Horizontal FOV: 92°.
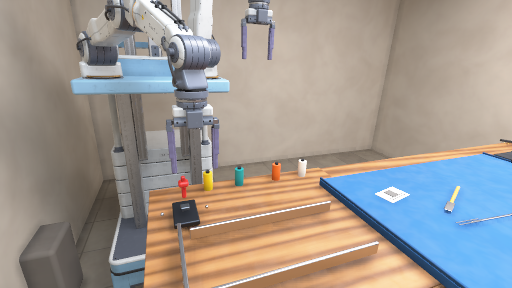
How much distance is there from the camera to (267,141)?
8.904 feet

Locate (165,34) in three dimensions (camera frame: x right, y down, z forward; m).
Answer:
(-0.181, -0.219, 0.497)

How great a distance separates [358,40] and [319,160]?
4.530 ft

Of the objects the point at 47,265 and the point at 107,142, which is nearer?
the point at 47,265

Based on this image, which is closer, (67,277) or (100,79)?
(100,79)

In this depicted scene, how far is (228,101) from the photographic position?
241.9cm

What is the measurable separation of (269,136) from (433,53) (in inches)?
71.29

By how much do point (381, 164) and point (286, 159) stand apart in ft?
6.080

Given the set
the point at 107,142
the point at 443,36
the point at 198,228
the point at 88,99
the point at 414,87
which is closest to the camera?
the point at 198,228

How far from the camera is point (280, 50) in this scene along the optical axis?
2437 millimetres

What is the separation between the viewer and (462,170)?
36.13 inches

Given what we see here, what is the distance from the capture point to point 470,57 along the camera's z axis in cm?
215.9

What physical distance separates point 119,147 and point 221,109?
126.7 cm

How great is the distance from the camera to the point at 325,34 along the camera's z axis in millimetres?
2549

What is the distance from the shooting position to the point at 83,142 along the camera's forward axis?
1.798 m

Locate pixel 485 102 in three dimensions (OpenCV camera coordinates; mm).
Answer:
(1926, -348, 2086)

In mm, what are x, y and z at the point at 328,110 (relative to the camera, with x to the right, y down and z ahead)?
(835, -386, 2864)

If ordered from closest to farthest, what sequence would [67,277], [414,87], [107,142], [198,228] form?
[198,228] < [67,277] < [107,142] < [414,87]

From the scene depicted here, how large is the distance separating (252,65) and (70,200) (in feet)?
5.831

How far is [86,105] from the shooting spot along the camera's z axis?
1948mm

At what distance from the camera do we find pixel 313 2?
2.399 meters

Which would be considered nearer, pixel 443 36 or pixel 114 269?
pixel 114 269

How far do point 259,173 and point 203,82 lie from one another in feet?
6.656
